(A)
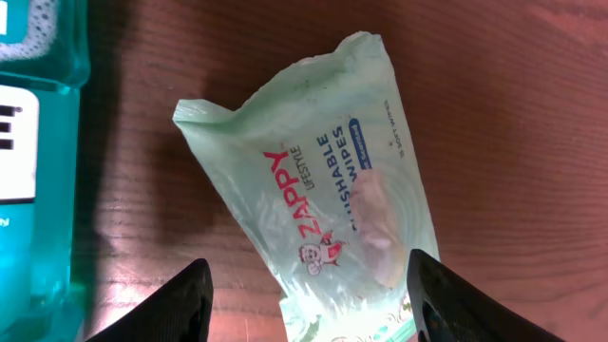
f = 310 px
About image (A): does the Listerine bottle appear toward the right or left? left
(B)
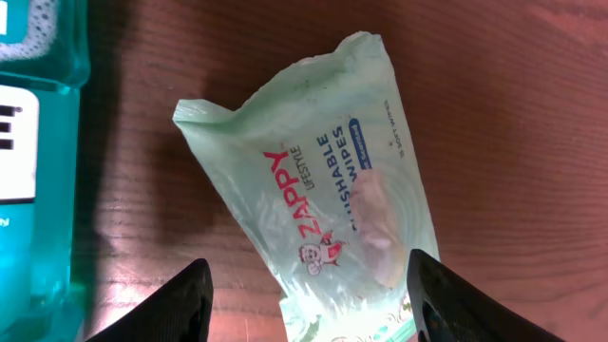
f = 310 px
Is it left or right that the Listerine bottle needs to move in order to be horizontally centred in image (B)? right
